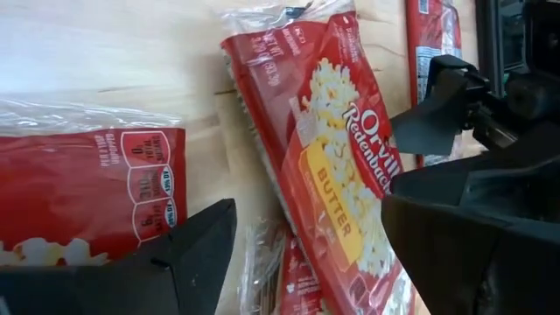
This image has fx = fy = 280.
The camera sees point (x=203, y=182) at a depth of 11.3 cm.
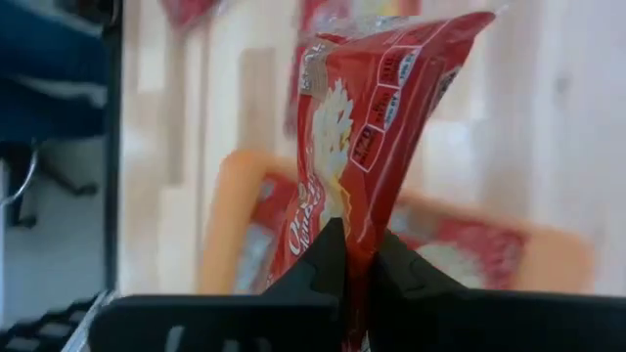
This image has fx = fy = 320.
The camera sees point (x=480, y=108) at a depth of 25.9 cm.
